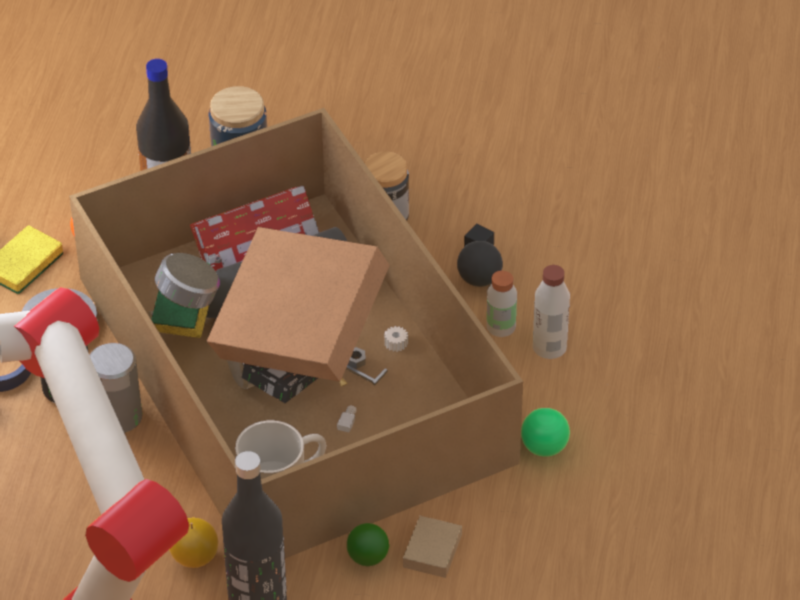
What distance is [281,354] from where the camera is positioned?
11.485ft

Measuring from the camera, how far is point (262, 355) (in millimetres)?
3526

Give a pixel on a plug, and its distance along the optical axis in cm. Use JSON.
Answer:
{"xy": [347, 419], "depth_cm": 362.8}

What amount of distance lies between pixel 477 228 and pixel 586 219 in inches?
6.86

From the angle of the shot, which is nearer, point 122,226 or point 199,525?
point 199,525

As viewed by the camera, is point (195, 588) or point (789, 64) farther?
point (789, 64)

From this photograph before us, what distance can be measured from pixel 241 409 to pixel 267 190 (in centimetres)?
38.9

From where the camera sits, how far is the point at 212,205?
12.632ft

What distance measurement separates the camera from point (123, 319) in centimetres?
366.4

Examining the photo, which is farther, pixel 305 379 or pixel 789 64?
pixel 789 64

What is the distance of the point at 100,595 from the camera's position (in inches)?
123.63

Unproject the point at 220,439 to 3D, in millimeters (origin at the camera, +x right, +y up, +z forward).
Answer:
(-232, -180, 3400)

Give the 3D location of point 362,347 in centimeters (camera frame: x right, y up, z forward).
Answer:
(-5.3, -6.7, 373.5)

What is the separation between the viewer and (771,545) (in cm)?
349.3

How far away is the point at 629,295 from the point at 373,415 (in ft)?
1.428

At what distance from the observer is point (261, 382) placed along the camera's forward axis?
3.574 meters

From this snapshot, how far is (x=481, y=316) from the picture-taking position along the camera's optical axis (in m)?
3.780

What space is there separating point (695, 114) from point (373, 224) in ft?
1.963

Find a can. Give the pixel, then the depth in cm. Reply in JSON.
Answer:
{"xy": [187, 280], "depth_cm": 360.2}
